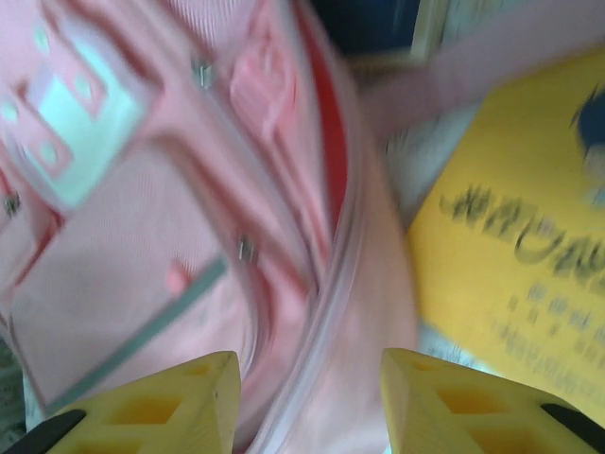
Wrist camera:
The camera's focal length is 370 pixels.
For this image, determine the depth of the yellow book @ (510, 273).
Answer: about 15.0 cm
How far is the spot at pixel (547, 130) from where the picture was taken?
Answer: about 14.0 cm
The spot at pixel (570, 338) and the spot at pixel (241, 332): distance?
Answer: about 14.2 cm
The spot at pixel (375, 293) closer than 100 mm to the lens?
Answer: no
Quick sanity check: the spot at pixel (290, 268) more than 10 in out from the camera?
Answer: no
